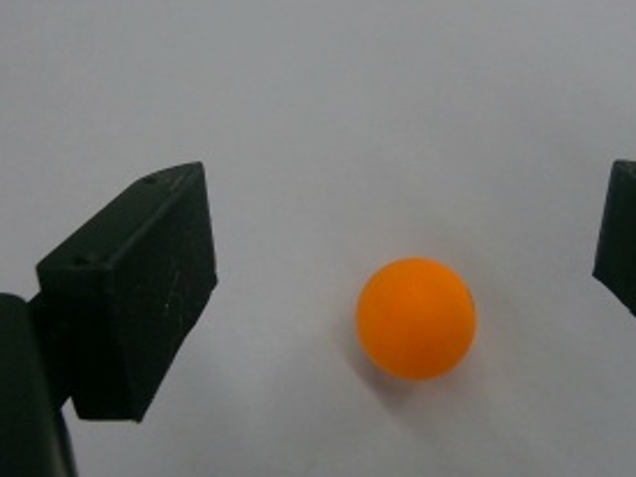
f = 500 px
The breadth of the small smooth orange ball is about 3.8 cm.
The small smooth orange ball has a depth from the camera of 15.5 cm.
